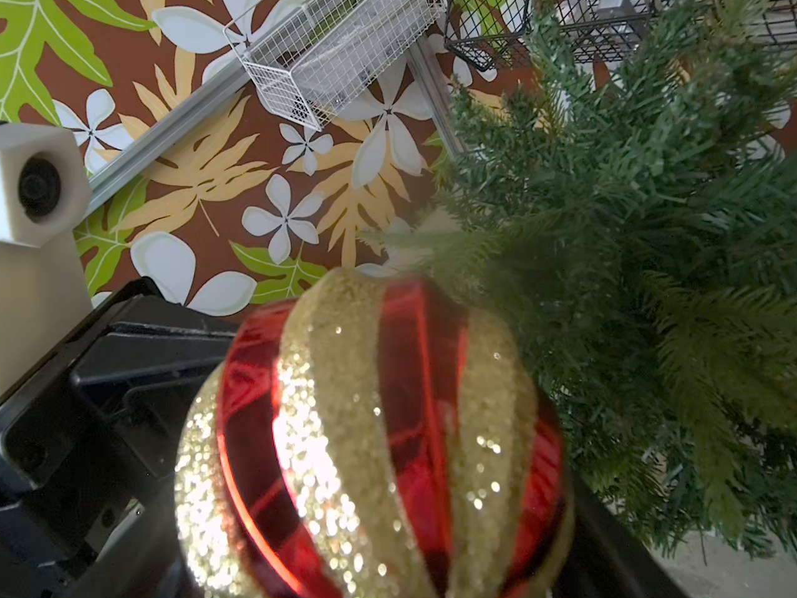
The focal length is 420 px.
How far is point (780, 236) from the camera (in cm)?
17.8
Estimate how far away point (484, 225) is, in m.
0.23
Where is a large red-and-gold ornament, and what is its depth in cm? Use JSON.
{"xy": [371, 484], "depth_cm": 5.8}
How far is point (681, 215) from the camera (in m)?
0.20
